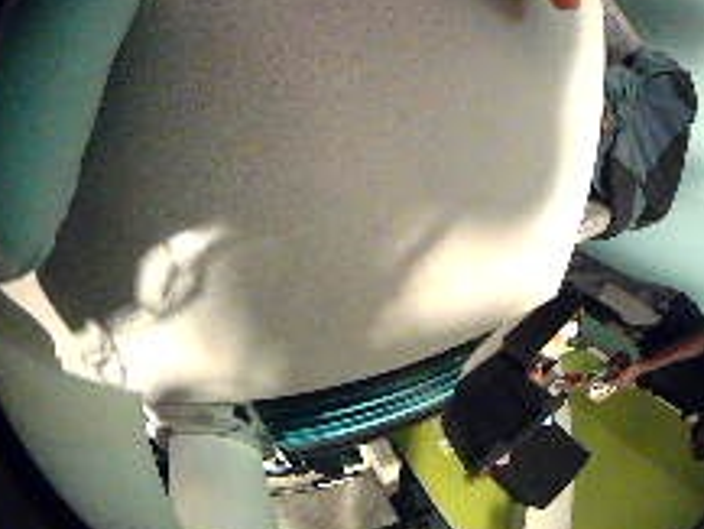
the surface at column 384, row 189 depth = 99 millimetres
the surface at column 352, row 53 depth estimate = 68 millimetres
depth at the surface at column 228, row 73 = 62 millimetres
